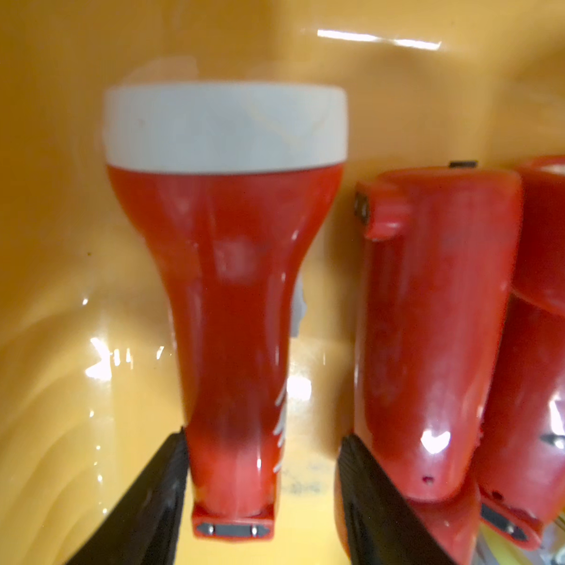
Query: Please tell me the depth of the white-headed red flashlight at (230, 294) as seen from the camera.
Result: The camera is 2.7 inches from the white-headed red flashlight at (230, 294).
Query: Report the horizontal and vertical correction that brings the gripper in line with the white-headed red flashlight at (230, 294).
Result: 0.3 inches left and 2.1 inches up in the gripper frame.
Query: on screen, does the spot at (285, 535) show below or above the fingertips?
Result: In the frame, the spot at (285, 535) is below the fingertips.
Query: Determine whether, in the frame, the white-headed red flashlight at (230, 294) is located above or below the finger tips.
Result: In the frame, the white-headed red flashlight at (230, 294) is above the finger tips.
